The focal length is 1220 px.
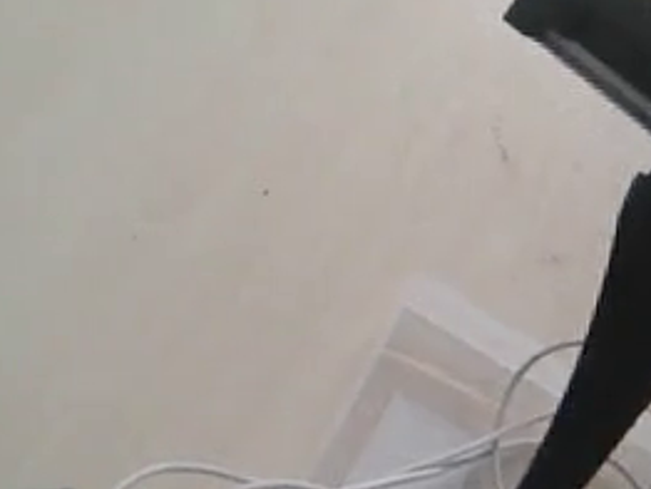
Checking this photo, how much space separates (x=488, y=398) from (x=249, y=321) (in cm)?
6.0

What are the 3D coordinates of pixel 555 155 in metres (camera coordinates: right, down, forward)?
(0.062, -0.024, 0.324)

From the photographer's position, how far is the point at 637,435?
29.2 centimetres

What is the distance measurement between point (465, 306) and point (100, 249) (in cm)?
8.9

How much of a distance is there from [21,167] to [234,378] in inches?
2.85

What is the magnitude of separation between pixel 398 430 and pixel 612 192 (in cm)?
9.2

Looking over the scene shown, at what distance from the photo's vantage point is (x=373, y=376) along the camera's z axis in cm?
28.6

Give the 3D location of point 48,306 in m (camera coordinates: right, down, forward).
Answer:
(-0.062, 0.014, 0.280)

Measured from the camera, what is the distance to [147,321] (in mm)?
283

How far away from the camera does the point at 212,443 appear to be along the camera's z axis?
0.893 ft

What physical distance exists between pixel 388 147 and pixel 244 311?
0.200 ft

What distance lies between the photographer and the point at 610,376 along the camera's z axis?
0.606 feet

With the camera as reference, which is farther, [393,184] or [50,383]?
[393,184]

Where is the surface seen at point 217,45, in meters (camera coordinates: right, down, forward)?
(-0.028, -0.052, 0.321)

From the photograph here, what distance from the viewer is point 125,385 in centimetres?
27.5

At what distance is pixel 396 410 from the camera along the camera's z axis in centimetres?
28.3

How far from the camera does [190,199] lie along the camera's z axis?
0.980 feet

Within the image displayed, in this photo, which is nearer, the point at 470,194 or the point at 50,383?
the point at 50,383

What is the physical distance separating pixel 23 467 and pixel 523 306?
12.4cm

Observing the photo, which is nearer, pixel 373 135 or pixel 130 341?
pixel 130 341

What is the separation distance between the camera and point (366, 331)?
291 millimetres
